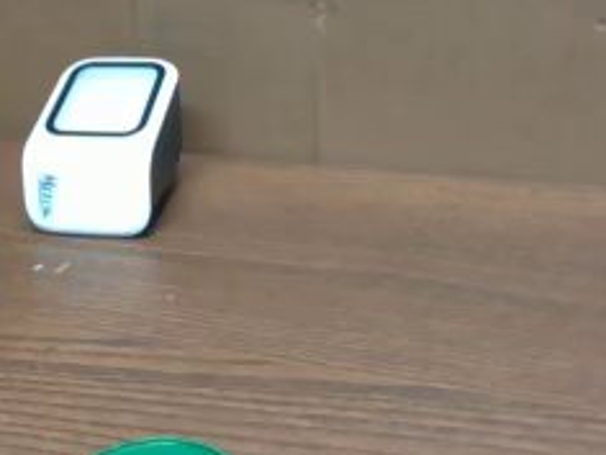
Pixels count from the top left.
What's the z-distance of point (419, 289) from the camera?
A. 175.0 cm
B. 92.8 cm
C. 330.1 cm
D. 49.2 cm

D

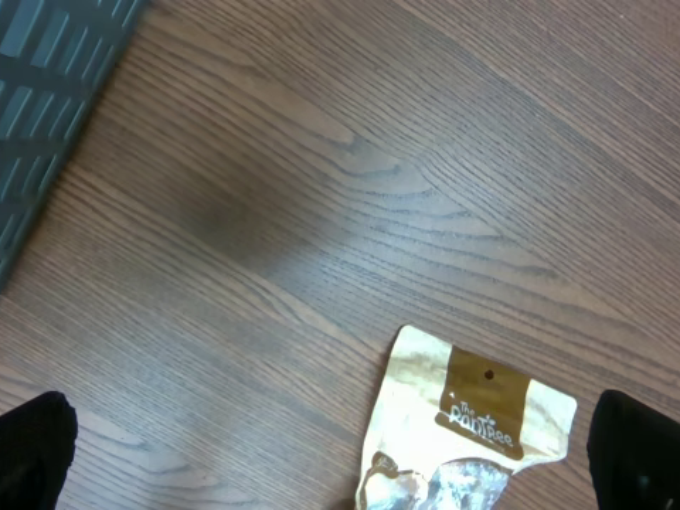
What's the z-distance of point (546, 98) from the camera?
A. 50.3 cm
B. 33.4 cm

B

